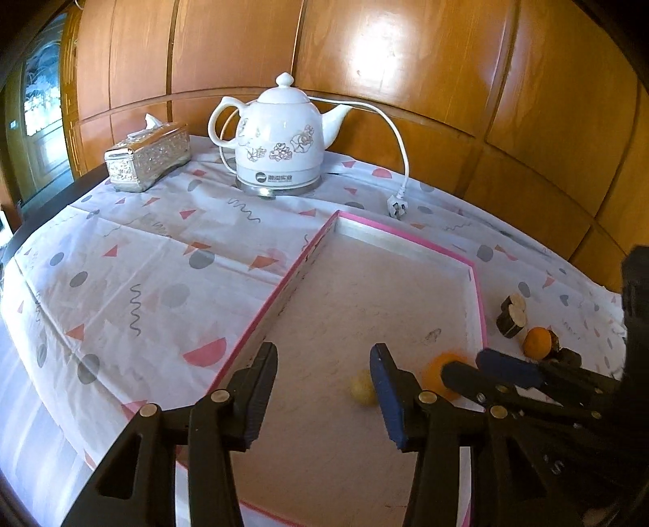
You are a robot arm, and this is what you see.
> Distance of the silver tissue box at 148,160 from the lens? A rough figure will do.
0.34 meters.
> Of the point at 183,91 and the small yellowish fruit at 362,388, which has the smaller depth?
The small yellowish fruit at 362,388.
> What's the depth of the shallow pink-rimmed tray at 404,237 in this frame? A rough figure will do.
0.29 meters.
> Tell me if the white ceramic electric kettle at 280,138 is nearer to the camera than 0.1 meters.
No.
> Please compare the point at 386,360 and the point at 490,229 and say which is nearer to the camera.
The point at 386,360.
